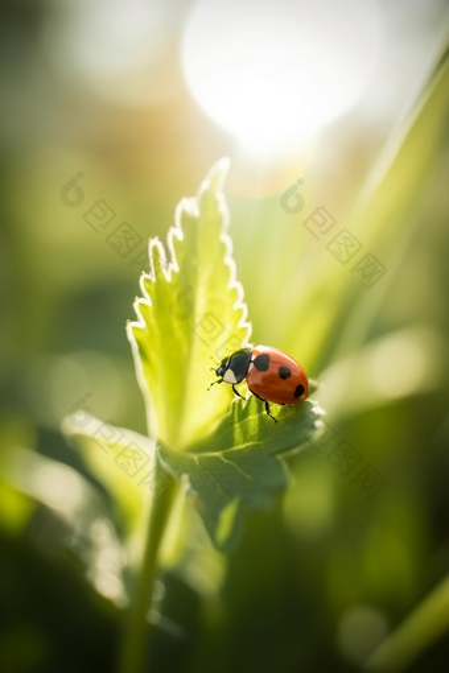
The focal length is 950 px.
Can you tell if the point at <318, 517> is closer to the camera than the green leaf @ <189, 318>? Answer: Nope
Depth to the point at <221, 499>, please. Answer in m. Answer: 0.066 metres
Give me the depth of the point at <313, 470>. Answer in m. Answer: 0.103 metres
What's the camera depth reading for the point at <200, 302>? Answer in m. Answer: 0.072 metres
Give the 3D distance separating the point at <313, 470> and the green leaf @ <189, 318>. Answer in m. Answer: 0.037 metres
